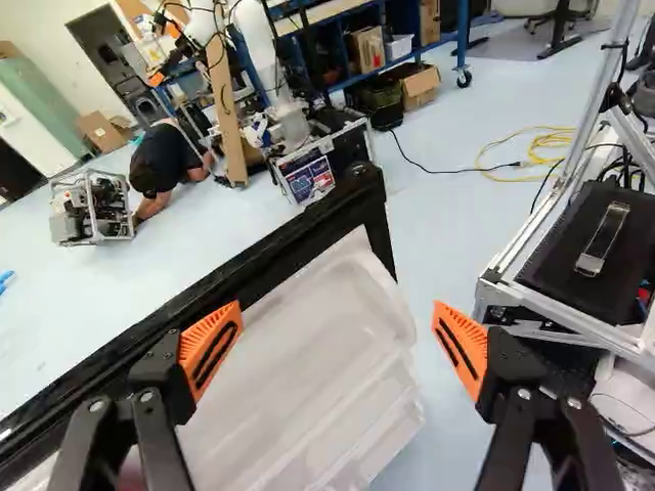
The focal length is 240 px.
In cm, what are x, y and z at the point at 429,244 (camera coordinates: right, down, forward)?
(45.0, -5.1, 119.6)

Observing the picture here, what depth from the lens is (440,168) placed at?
1564 millimetres

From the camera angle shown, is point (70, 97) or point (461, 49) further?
point (70, 97)

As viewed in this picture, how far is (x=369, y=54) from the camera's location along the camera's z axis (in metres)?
1.867

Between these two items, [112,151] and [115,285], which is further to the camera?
[112,151]

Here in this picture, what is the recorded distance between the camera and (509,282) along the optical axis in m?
0.373

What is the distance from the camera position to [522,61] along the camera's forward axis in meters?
2.283

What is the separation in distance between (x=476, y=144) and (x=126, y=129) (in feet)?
21.711

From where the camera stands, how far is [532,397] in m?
0.105

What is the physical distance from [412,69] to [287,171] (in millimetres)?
1792

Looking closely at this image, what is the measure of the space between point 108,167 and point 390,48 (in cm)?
504.6

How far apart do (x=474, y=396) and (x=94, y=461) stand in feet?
0.540

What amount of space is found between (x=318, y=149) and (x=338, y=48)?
120.0 cm

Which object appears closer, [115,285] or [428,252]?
[428,252]

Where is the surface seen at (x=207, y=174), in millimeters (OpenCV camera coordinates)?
(-1360, -848, 2548)

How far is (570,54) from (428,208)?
242.7cm

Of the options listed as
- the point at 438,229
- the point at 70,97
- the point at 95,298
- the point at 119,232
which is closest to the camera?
the point at 438,229

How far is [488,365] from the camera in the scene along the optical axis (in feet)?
0.382

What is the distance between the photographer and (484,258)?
1078mm

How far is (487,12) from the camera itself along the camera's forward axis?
137.37 inches

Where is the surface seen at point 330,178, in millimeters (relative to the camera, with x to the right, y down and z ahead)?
(-41, -439, 1395)

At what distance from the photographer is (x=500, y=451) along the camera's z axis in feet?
0.275

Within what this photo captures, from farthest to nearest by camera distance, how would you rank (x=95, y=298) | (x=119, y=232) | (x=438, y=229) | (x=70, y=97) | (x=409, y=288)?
1. (x=70, y=97)
2. (x=119, y=232)
3. (x=95, y=298)
4. (x=438, y=229)
5. (x=409, y=288)
